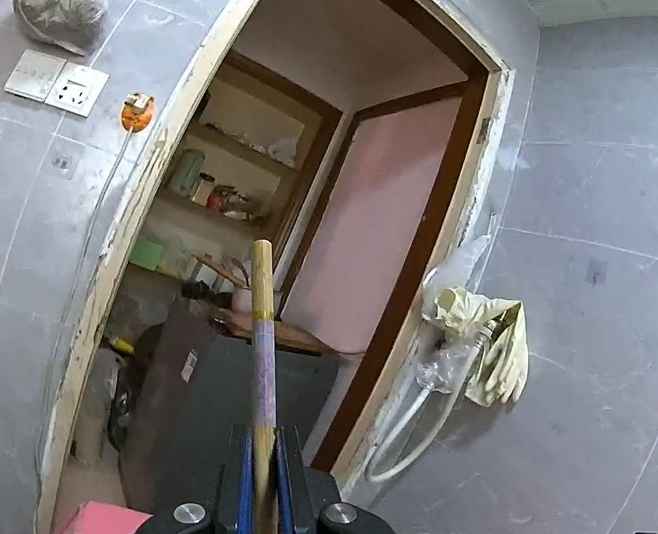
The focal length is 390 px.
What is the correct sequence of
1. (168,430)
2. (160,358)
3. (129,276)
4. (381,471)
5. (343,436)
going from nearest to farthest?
(381,471)
(343,436)
(168,430)
(160,358)
(129,276)

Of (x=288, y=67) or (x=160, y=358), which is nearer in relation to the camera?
(x=160, y=358)

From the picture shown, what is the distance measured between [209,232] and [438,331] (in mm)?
1448

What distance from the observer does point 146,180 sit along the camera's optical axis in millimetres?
613

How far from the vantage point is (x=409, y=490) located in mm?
899

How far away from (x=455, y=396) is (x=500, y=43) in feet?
3.497

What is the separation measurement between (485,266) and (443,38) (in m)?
0.697

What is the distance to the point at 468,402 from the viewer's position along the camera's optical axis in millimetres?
894

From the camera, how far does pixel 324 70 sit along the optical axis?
205.3 cm

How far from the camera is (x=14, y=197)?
1.588 feet

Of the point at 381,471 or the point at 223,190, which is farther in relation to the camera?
the point at 223,190

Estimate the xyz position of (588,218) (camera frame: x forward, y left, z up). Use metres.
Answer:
(0.815, -0.646, 0.149)

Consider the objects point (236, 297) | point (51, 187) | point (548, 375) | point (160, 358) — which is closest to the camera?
point (51, 187)

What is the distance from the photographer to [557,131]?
3.173 ft

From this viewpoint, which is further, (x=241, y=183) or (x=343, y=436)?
(x=241, y=183)

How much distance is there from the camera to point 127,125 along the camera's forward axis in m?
0.566

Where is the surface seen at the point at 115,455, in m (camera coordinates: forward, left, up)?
(1.452, 0.966, -0.846)

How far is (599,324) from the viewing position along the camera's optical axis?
0.706m

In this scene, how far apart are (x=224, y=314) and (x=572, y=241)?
1.090 metres

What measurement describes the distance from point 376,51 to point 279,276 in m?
1.324

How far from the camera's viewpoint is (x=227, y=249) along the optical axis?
207.3 cm

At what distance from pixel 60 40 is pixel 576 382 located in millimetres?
1152

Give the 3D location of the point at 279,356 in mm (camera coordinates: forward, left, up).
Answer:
(1218, 155, -284)
